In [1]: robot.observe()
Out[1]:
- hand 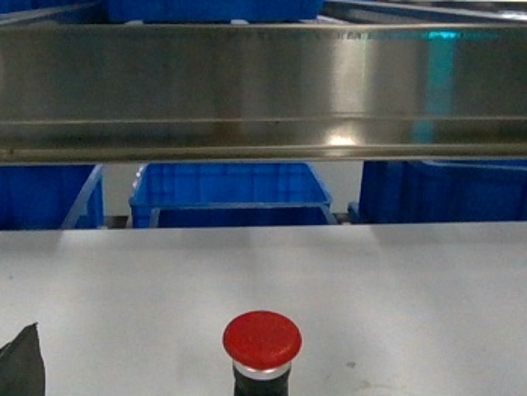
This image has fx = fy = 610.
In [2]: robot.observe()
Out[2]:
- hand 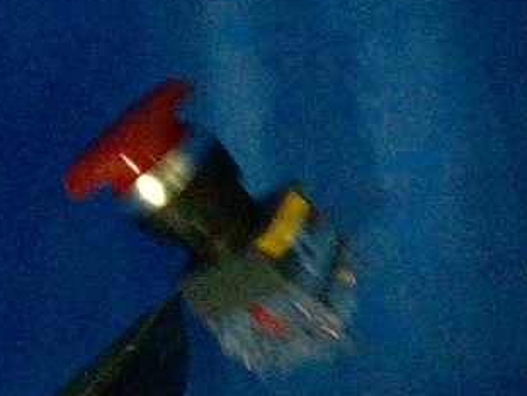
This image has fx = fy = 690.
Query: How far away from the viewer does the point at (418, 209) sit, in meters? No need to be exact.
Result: I'd say 0.22 m.
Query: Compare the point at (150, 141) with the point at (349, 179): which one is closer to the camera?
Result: The nearer one is the point at (150, 141).
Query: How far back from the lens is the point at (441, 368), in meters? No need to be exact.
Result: About 0.20 m from the camera.
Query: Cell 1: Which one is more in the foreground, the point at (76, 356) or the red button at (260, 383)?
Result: The red button at (260, 383) is closer.
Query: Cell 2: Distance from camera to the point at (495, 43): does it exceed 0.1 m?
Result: yep
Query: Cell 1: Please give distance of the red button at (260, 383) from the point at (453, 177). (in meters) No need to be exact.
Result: ~0.59 m
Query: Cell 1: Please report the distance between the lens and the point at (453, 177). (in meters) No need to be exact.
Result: Looks like 0.81 m.
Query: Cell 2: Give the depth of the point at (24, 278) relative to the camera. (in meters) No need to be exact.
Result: Looks like 0.19 m.
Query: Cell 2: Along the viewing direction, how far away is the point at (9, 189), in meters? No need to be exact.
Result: 0.19 m or so.
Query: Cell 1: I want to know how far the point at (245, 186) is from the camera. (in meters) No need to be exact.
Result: The camera is 1.53 m from the point at (245, 186).
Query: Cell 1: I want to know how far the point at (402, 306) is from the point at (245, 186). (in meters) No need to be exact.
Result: approx 1.10 m
